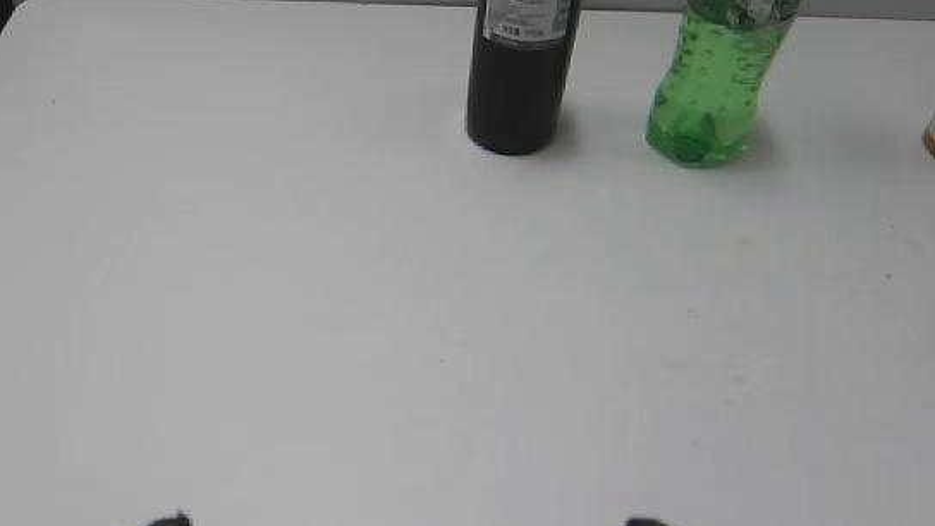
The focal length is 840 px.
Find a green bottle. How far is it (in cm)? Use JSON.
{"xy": [741, 11], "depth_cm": 45.3}
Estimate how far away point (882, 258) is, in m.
0.486
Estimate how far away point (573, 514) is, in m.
0.375
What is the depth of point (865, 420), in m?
0.413
